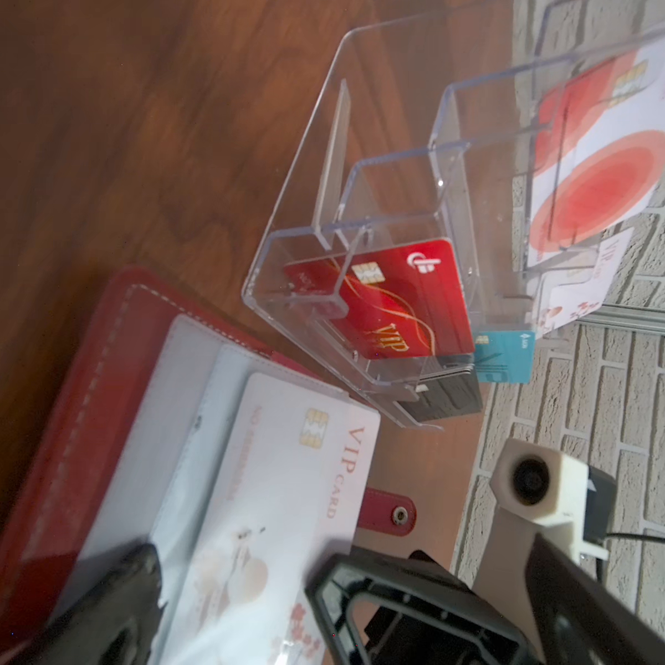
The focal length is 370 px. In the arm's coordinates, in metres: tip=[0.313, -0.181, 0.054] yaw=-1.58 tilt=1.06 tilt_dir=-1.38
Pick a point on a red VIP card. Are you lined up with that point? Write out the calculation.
Red VIP card: at (400, 289)
Spot straight below the gripper: (254, 519)
Error right in the picture ≈ 0.054 m
Error up in the picture ≈ 0.057 m
Picture right, in the arm's axes = (cos(yaw), sin(yaw)) = (cos(-1.58), sin(-1.58)) = (-0.009, -1.000)
Picture up, in the arm's axes = (-sin(yaw), cos(yaw)) = (1.000, -0.009)
Move = error right × picture right + error up × picture up = 0.054 × (-0.009, -1.000) + 0.057 × (1.000, -0.009) = (0.057, -0.055) m
Target = tip + move = (0.313, -0.181) + (0.057, -0.055) = (0.370, -0.236) m
Distance to move = √(0.057² + (-0.055)²) = 0.079 m
Lined up (within 0.02 m)? 0.079 ≥ 0.02, so no
